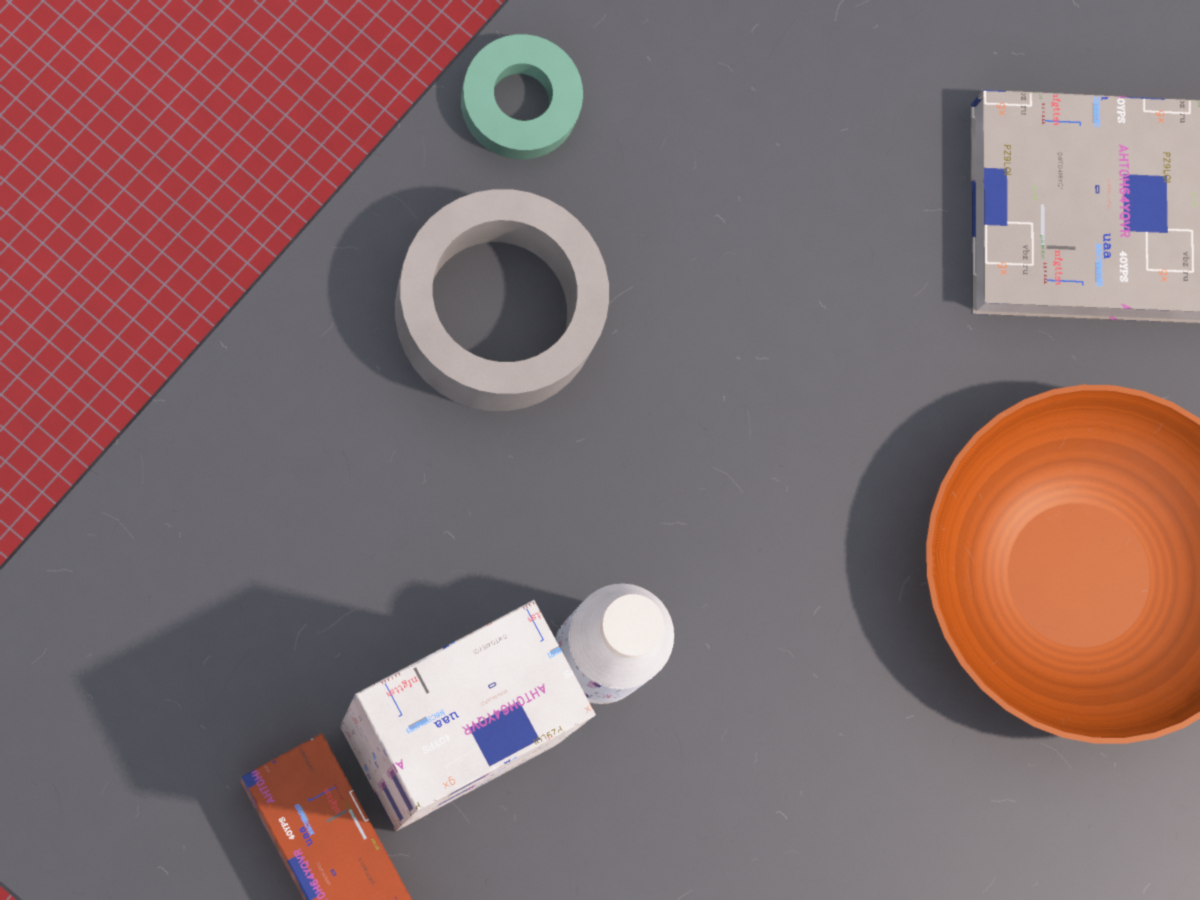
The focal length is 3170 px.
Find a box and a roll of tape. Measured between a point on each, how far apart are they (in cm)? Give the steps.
Box: at (465, 715), depth ≈ 148.4 cm
Roll of tape: at (528, 232), depth ≈ 167.1 cm
Offset across the image ≈ 24.1 cm
Depth offset = 167.1 − 148.4 = 18.7 cm
Total distance = √(offset across the image² + depth offset²) = √(24.1² + 18.7²) = 30.5 cm
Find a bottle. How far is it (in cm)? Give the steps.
Position in the image: (616, 641)
Opposite edges: (588, 596), (645, 681)
Size in the image = √((645 − 588)² + (681 − 596)²) = 102 px
True size ≈ 5.1 cm
Depth = focal length × true size / size in the image = 3170 × 5.1 / 102 = 158.5 cm
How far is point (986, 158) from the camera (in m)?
1.715
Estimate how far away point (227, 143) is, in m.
2.578
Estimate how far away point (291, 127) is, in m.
2.587
